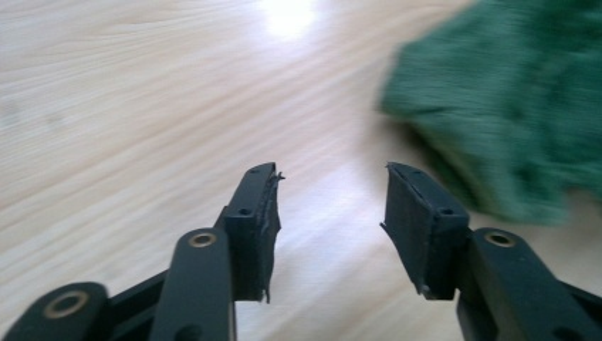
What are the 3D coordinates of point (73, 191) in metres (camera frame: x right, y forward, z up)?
(-0.118, 0.158, -0.010)

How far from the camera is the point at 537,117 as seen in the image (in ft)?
0.506

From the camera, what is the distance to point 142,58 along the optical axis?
204 mm

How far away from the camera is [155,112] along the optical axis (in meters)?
0.183

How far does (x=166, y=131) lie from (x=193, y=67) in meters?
0.052

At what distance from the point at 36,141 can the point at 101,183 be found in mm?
50

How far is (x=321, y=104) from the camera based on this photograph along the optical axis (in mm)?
192

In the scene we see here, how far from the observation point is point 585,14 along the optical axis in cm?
15.9

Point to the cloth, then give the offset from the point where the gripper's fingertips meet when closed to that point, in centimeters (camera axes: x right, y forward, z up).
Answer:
(513, 107), offset (9.7, 4.0, 3.9)

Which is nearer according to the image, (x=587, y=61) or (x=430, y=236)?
(x=430, y=236)

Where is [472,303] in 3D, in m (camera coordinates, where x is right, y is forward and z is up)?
(0.038, 0.068, -0.029)

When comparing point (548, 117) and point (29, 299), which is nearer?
point (29, 299)

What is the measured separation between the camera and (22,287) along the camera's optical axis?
135 mm

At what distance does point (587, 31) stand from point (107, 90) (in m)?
0.273

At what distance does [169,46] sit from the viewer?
21.0 cm

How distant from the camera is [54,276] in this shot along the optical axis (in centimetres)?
13.8

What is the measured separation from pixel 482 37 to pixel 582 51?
5.1 cm

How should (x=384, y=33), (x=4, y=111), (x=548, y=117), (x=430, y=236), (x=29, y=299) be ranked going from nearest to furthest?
(x=430, y=236), (x=29, y=299), (x=548, y=117), (x=4, y=111), (x=384, y=33)
